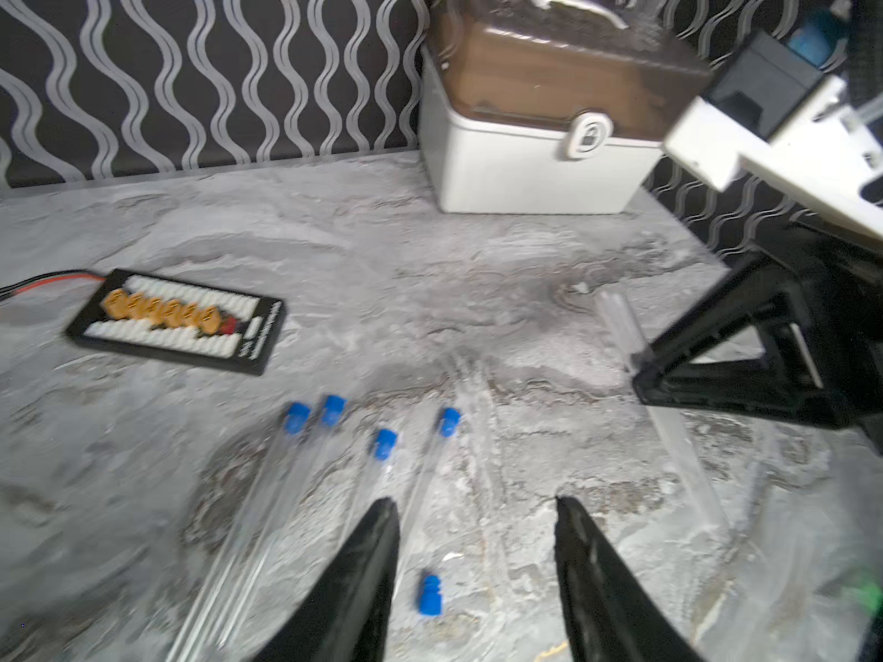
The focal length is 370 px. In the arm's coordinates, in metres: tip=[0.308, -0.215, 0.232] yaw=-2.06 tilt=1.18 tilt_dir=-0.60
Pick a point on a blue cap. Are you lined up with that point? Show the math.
Blue cap: pixel (429, 589)
Going straight down, the gripper lands at: (398, 600)
Error right in the picture ≈ 0.020 m
Error up in the picture ≈ 0.006 m
Picture right, in the arm's axes = (cos(yaw), sin(yaw)) = (cos(-2.06), sin(-2.06)) = (-0.470, -0.883)
Picture up, in the arm's axes = (-sin(yaw), cos(yaw)) = (0.883, -0.470)
Move = error right × picture right + error up × picture up = 0.020 × (-0.470, -0.883) + 0.006 × (0.883, -0.470) = (-0.004, -0.020) m
New position = tip + move = (0.308, -0.215) + (-0.004, -0.020) = (0.304, -0.235) m
Length of the move = √((-0.004)² + (-0.020)²) = 0.02040 m
Lined up (within 0.02 m)? 0.02040 ≥ 0.02, so no
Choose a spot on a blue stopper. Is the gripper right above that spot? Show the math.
Blue stopper: pixel (451, 417)
Going straight down, the gripper lands at: (398, 600)
Error right in the picture ≈ 0.028 m
Error up in the picture ≈ 0.122 m
Picture right, in the arm's axes = (cos(yaw), sin(yaw)) = (cos(-2.06), sin(-2.06)) = (-0.470, -0.883)
Picture up, in the arm's axes = (-sin(yaw), cos(yaw)) = (0.883, -0.470)
Move = error right × picture right + error up × picture up = 0.028 × (-0.470, -0.883) + 0.122 × (0.883, -0.470) = (0.095, -0.082) m
New position = tip + move = (0.308, -0.215) + (0.095, -0.082) = (0.403, -0.297) m
Length of the move = √(0.095² + (-0.082)²) = 0.125 m
Lined up (within 0.02 m)? 0.125 ≥ 0.02, so no
